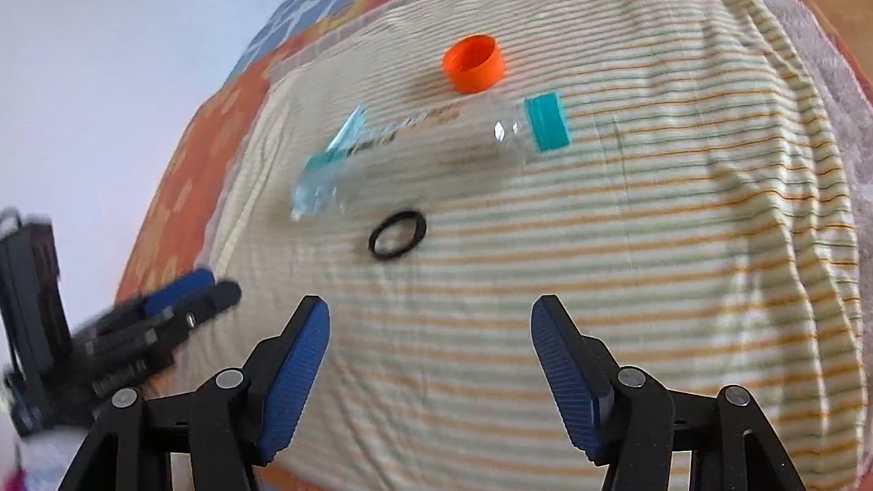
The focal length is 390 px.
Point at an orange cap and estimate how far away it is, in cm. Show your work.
Pixel: (473, 63)
Endpoints: (446, 78), (501, 50)
Apparent span = √((501 − 446)² + (78 − 50)²) = 62 px
Real span ≈ 4.6 cm
Distance = focal length × real span / apparent span = 390 × 4.6 / 62 = 28.9 cm
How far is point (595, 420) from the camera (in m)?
0.06
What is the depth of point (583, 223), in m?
0.19
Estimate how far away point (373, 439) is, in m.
0.19
